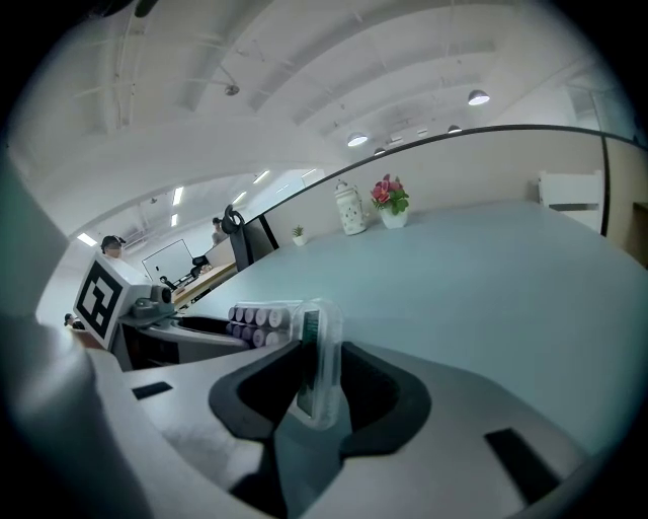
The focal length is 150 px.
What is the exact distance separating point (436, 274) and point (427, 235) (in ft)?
0.505

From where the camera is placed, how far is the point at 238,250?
991 mm

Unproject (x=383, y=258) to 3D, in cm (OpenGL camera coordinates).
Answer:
(11.8, 0.9, -29.5)

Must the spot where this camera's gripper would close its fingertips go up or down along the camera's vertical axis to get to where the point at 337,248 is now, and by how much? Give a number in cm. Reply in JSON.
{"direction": "up", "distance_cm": 9.7}

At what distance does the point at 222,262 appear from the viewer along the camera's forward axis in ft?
5.150

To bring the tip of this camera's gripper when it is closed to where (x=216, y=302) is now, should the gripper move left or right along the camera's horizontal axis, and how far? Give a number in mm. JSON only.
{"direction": "left", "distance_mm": 357}

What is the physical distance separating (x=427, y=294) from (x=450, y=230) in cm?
22.1

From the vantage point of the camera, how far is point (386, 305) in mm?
184

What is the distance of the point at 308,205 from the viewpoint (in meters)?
0.714

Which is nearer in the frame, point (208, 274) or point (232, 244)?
point (232, 244)

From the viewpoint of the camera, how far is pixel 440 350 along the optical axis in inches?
4.03

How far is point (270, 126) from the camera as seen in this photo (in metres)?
2.647

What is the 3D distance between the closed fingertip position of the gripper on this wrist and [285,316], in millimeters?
28

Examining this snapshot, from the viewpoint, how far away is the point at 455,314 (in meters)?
0.125

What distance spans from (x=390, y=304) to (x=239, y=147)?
3383 mm

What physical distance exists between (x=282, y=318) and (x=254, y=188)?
5.761 metres

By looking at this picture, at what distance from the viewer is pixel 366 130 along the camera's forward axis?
3957mm

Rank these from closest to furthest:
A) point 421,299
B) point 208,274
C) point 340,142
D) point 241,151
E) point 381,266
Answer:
point 421,299 → point 381,266 → point 208,274 → point 241,151 → point 340,142

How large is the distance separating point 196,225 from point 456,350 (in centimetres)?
579.6

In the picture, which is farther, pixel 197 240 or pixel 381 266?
pixel 197 240

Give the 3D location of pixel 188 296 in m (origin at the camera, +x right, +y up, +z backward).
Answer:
(-1.041, -0.252, -0.924)

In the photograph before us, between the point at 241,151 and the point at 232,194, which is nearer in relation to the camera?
the point at 241,151

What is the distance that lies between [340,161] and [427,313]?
6.199m

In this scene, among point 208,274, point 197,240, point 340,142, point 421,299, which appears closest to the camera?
point 421,299

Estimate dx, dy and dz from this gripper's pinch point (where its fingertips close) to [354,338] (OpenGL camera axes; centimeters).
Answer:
(4.0, -2.9, -5.1)

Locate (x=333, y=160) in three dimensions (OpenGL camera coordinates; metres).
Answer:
(0.304, 3.530, -4.632)

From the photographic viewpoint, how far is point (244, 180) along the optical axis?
4.053 meters
